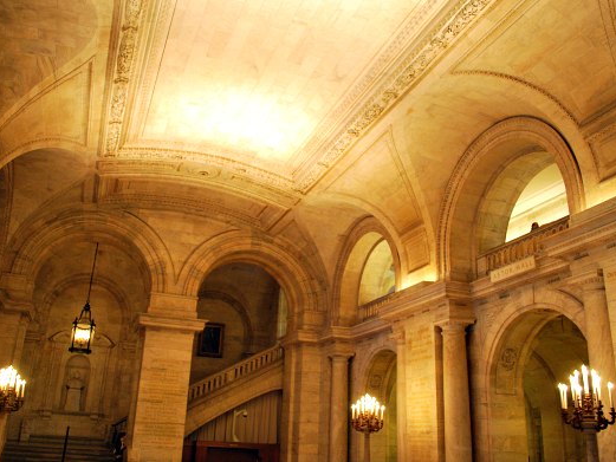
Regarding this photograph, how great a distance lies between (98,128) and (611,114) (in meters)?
8.38

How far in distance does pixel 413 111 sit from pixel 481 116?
3.69 feet

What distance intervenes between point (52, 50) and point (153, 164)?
4425 millimetres

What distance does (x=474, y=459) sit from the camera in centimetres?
1039

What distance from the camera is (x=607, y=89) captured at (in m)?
8.08

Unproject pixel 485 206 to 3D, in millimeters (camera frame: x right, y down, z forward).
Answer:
(3262, -457, 11508)

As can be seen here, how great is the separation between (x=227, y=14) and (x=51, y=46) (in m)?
2.49

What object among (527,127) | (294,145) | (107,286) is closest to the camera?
(527,127)

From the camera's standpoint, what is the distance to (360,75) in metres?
9.81

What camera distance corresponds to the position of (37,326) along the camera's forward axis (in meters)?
17.6

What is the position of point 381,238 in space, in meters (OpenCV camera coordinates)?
(1.75, 0.17, 14.94)

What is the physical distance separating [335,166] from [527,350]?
491 cm

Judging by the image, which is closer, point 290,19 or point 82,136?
point 290,19

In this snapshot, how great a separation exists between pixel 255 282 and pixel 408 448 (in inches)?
401

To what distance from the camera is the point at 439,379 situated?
11.0 meters

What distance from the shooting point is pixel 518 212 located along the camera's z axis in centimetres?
1511

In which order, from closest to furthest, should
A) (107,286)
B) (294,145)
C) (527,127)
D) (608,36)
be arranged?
(608,36) → (527,127) → (294,145) → (107,286)

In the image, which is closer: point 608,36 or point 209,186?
point 608,36

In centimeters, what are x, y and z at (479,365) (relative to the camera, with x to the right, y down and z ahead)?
(294, 231, 1074)

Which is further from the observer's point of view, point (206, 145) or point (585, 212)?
point (206, 145)

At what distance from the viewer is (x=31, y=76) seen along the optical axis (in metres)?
9.04

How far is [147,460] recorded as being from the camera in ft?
44.0

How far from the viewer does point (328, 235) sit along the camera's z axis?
1542cm
